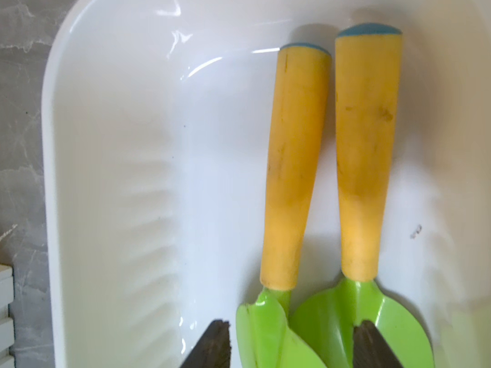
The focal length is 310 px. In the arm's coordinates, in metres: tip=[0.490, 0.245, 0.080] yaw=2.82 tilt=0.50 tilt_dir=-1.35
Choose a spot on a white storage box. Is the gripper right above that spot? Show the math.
White storage box: at (53, 172)
Going straight down, the gripper lands at: (322, 260)
Error right in the image ≈ -0.097 m
Error up in the image ≈ 0.045 m
Image right, in the arm's axes = (cos(yaw), sin(yaw)) = (cos(2.82), sin(2.82)) = (-0.949, 0.316)
Image up, in the arm's axes = (-sin(yaw), cos(yaw)) = (-0.316, -0.949)
Move = error right × image right + error up × image up = -0.097 × (-0.949, 0.316) + 0.045 × (-0.316, -0.949) = (0.078, -0.073) m
Goal = tip + move = (0.490, 0.245) + (0.078, -0.073) = (0.568, 0.172) m
Length of the move = √(0.078² + (-0.073)²) = 0.107 m
Lined up (within 0.02 m)? 0.107 ≥ 0.02, so no
